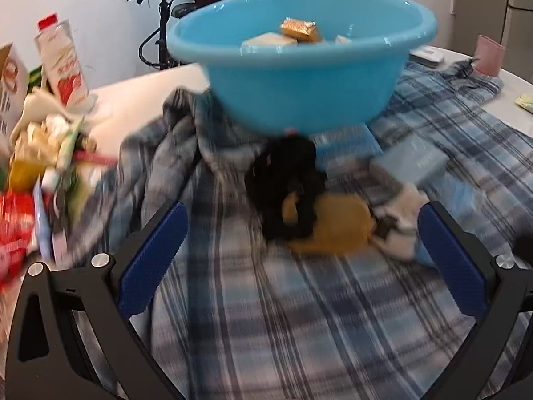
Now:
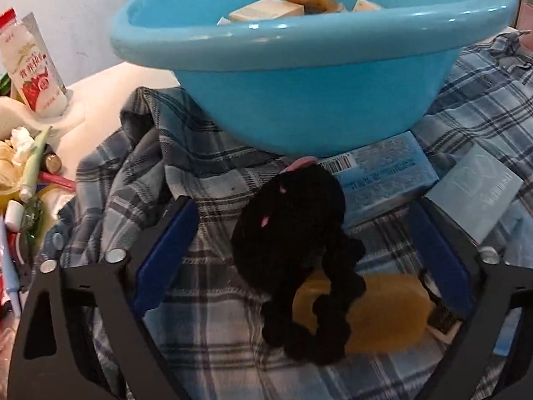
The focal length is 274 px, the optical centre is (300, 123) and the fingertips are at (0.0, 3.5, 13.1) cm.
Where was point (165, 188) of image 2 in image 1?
[198, 152]
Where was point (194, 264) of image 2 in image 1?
[215, 201]
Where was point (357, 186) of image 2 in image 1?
[326, 152]
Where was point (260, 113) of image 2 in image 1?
[264, 105]
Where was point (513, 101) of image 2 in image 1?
[454, 109]
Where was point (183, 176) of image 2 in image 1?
[210, 144]
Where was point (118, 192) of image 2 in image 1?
[163, 153]
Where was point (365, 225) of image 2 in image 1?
[332, 181]
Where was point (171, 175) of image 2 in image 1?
[203, 143]
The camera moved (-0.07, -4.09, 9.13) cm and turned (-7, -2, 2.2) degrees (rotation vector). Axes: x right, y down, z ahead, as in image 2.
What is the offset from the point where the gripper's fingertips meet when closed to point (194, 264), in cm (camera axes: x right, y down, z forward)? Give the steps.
In image 1: (215, 201)
Lens distortion: too large to triangulate
Depth ≈ 13.6 cm
Right of the camera ≈ -6.2 cm
Down from the camera ≈ 8.2 cm
From the fingertips = (right, down, depth) − fingertips = (-6.2, 8.2, 13.6) − (0.0, 3.5, 13.1) = (-6.2, 4.7, 0.5) cm
Between the fingers? no
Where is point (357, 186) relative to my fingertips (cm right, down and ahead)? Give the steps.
In image 1: (326, 152)
Lens distortion: small
With the camera's turn undone = (326, 152) rotated by (7, 2, -2.2) degrees = (336, 117)
Disparity in y = 117 − 186 = -69 px
Pixels from centre = 117 − 123 = -6 px
Depth = (focal length × move down − pixels from centre × move ahead) ÷ disparity = (274 × (-4.09) − (-6) × 9.13) ÷ (-69) = (-1120.66 − (-54.78)) ÷ (-69) = -1065.88 ÷ (-69) = 15.4 cm
Right of the camera ≈ 3.4 cm
Down from the camera ≈ 3.7 cm
From the fingertips = (right, down, depth) − fingertips = (3.4, 3.7, 15.4) − (0.0, 3.5, 13.1) = (3.4, 0.2, 2.3) cm
Between the fingers? no
